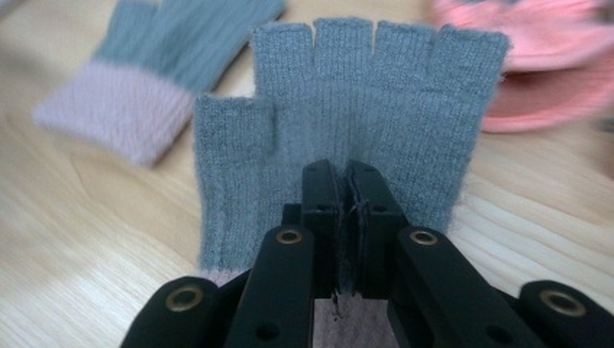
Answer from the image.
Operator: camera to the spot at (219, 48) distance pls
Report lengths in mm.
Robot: About 208mm from the camera.
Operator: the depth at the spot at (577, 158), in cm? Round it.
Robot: That's 18cm.
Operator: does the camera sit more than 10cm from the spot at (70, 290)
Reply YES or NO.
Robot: YES
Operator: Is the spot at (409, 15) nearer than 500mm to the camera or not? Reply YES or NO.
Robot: YES
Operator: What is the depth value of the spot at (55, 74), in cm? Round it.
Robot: 21cm.
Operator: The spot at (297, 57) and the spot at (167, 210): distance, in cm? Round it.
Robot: I get 11cm.
